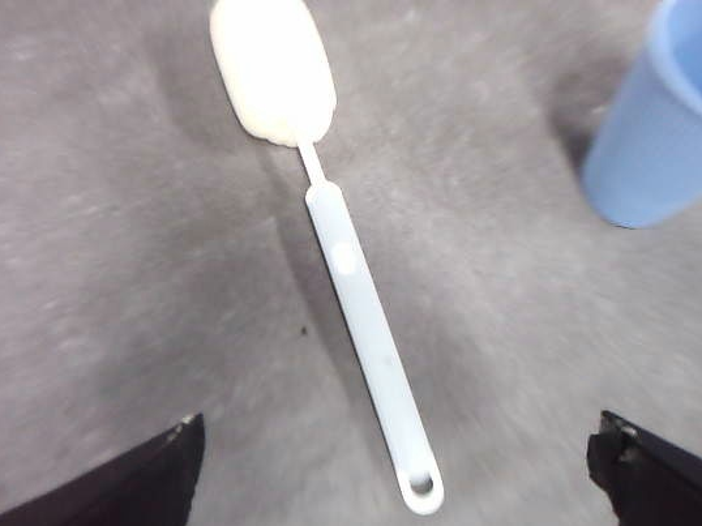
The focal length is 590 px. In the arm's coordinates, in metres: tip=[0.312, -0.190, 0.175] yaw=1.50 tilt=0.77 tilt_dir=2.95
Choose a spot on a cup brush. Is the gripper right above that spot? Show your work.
Cup brush: pixel (367, 315)
Spot straight below the gripper: (363, 517)
Error right in the picture ≈ -0.001 m
Error up in the picture ≈ 0.095 m
Picture right, in the arm's axes = (cos(yaw), sin(yaw)) = (cos(1.50), sin(1.50)) = (0.071, 0.997)
Picture up, in the arm's axes = (-sin(yaw), cos(yaw)) = (-0.997, 0.071)
Move = error right × picture right + error up × picture up = -0.001 × (0.071, 0.997) + 0.095 × (-0.997, 0.071) = (-0.095, 0.006) m
Goal = tip + move = (0.312, -0.190) + (-0.095, 0.006) = (0.217, -0.184) m
Length of the move = √((-0.095)² + 0.006²) = 0.095 m
Lined up (within 0.02 m)? 0.095 ≥ 0.02, so no
